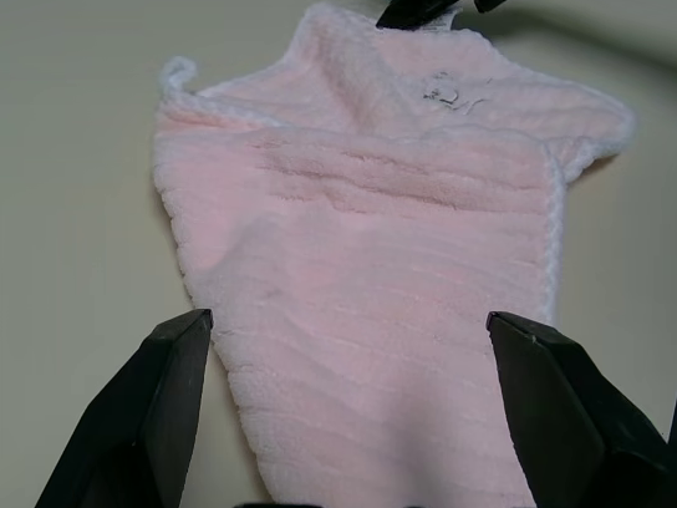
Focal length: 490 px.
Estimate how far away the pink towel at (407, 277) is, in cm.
21.8
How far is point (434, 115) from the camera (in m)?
0.309
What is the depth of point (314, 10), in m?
0.400
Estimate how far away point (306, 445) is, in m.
0.169
